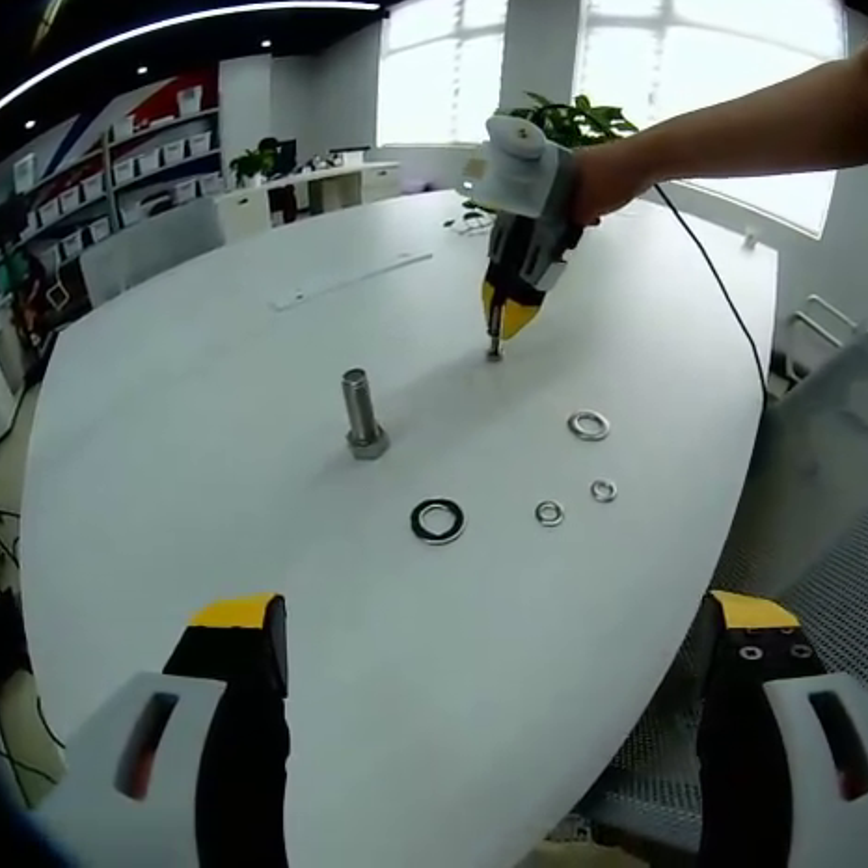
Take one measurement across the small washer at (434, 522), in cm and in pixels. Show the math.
Actual span: about 3.5 cm
Opposite edges: (410, 522), (464, 522)
Apparent span = 464 - 410 = 54 px
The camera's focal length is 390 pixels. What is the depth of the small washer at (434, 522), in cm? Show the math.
Depth = focal length * actual span / apparent span = 390 * 3.5 / 54 = 25.3 cm
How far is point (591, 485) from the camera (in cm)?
27.6
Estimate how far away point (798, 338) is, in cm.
116.8
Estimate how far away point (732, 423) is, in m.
0.340
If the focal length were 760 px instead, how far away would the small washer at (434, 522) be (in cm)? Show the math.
Depth = focal length * actual span / apparent span = 760 * 3.5 / 54 = 49.3 cm
